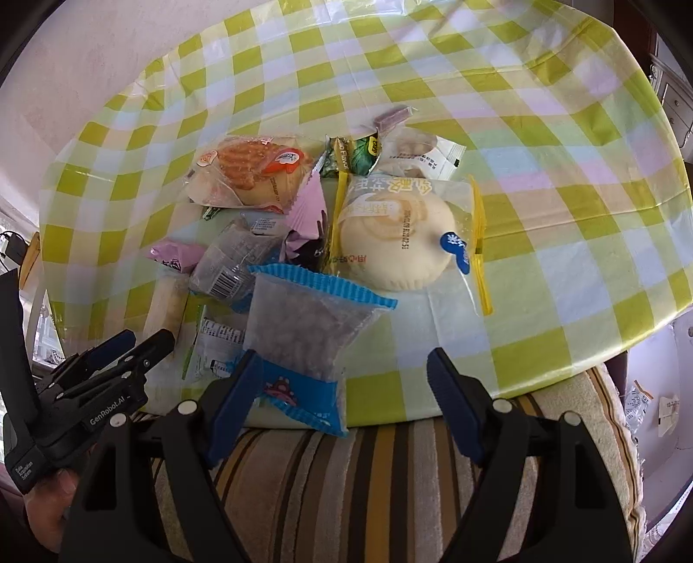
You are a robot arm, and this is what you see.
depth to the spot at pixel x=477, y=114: 22 cm.
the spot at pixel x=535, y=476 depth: 8 cm.
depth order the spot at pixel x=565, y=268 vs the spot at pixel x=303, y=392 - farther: The spot at pixel x=565, y=268.
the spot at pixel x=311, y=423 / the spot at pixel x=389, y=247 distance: 10 cm.
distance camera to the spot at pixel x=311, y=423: 13 cm.
